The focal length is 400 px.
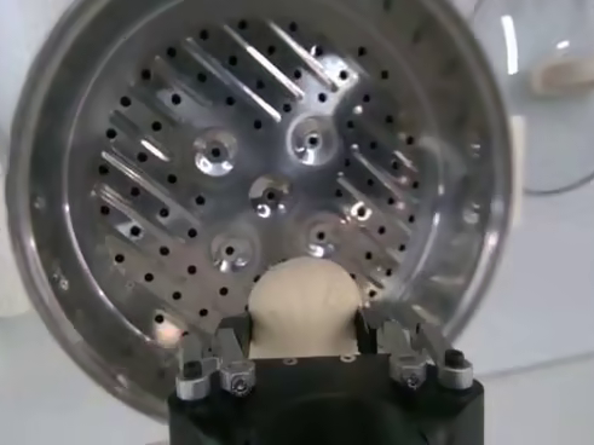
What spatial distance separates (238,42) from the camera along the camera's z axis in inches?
10.80

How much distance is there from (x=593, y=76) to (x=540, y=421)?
0.404m

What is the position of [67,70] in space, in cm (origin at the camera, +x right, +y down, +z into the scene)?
(-12.2, -8.1, 20.8)

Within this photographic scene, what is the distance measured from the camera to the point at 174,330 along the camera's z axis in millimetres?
299

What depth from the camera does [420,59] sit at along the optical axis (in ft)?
0.935

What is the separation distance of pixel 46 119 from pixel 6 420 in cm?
40.6

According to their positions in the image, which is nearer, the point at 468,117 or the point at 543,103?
the point at 468,117

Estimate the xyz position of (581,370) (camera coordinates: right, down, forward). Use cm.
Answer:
(39.9, 20.8, 56.5)

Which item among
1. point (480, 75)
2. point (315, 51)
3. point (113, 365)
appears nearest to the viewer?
point (113, 365)

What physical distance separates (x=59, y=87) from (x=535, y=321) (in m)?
0.630

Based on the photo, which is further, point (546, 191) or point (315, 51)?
point (546, 191)

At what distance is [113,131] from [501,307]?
532 millimetres

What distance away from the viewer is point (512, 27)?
473 mm

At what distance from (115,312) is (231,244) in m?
0.095

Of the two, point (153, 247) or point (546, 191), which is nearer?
point (153, 247)

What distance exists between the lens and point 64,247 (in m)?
0.245

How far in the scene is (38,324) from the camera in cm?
41.9

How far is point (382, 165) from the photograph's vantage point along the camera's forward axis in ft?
1.037

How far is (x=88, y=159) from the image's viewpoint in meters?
0.259

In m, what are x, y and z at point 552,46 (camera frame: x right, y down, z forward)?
(0.305, -0.210, 0.487)

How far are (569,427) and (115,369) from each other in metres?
0.510

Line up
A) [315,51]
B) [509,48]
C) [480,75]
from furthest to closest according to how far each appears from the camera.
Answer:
1. [509,48]
2. [315,51]
3. [480,75]

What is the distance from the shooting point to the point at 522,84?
0.484 metres
